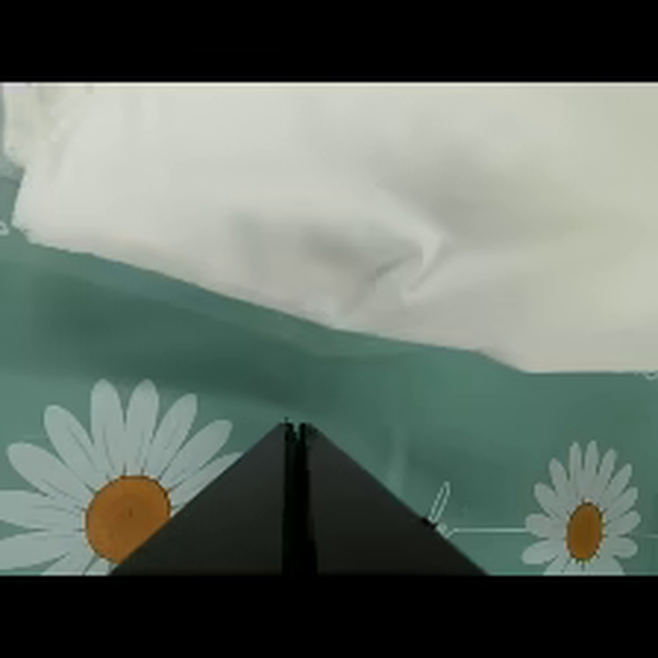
Along the camera's viewing axis, the point at (113, 436) is 29.9cm out.
The vector from the point at (398, 439) to the point at (433, 389) has a length of 3.6cm.
Straight-line distance, the point at (362, 462) to the point at (113, 436): 13.4cm.
Between the point at (468, 503) and the point at (192, 489), the one closer to the camera is the point at (192, 489).
